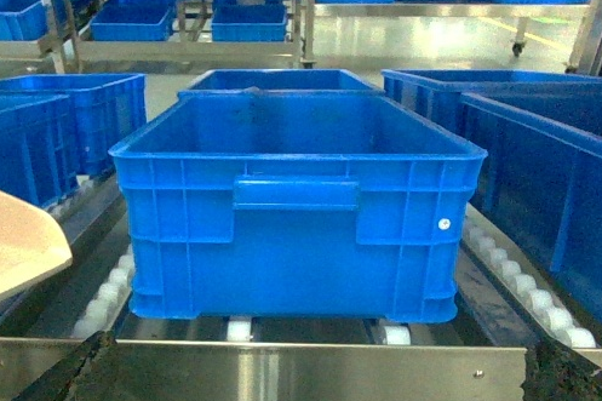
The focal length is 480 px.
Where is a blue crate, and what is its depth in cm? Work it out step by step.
Location: (242, 184)
Edge pixels: (128, 203), (464, 208)
Size in the image = √((464 − 128)² + (208 − 203)²) = 336 px
Actual size ≈ 28.7 cm
Depth = focal length × actual size / size in the image = 480 × 28.7 / 336 = 41.0 cm
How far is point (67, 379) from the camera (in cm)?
8.1
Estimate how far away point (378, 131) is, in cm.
76.8
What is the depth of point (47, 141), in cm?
75.6
